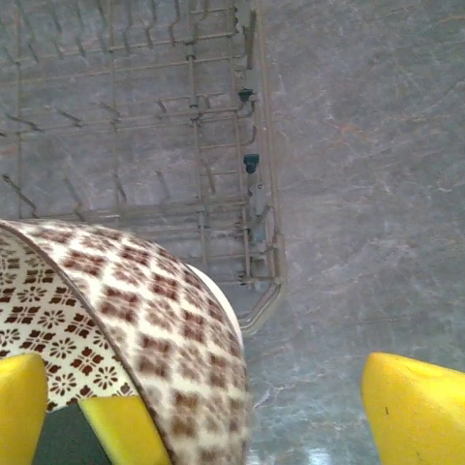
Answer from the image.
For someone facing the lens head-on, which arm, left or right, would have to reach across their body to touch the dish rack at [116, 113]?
Left
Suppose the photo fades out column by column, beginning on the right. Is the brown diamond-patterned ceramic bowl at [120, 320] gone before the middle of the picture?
No
